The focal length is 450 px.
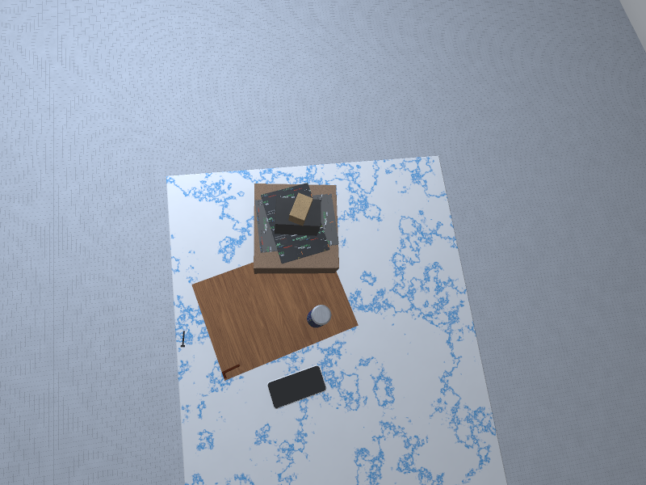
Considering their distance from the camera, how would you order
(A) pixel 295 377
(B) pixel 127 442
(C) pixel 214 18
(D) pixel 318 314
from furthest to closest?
(C) pixel 214 18, (B) pixel 127 442, (A) pixel 295 377, (D) pixel 318 314

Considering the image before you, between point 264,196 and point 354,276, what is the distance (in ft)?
1.179

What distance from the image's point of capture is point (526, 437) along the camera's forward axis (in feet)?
6.925

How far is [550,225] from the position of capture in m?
2.399

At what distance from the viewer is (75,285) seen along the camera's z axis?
201.5cm

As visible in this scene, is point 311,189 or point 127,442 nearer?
point 311,189

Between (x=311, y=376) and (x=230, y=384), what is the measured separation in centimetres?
22.4

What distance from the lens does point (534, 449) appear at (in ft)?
6.897

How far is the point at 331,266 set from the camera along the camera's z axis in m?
1.253

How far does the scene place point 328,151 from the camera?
2.336 meters

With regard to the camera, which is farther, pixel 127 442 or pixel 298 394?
pixel 127 442

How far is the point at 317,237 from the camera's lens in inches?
49.00

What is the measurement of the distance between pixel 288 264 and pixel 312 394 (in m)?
0.366

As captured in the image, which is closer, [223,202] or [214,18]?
[223,202]

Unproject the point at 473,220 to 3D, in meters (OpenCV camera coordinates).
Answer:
(0.794, -0.117, 2.348)

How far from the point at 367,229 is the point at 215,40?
1634mm

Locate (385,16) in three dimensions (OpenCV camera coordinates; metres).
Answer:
(0.364, -1.312, 2.589)

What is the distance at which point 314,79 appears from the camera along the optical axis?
2429 mm

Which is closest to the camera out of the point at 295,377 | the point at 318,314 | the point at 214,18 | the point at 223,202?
the point at 318,314

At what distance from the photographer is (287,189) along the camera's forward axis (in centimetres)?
126.7

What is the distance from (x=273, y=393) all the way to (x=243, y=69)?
5.901 ft

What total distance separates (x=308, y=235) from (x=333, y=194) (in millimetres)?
156

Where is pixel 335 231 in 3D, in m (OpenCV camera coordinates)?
(0.036, -0.031, 1.268)
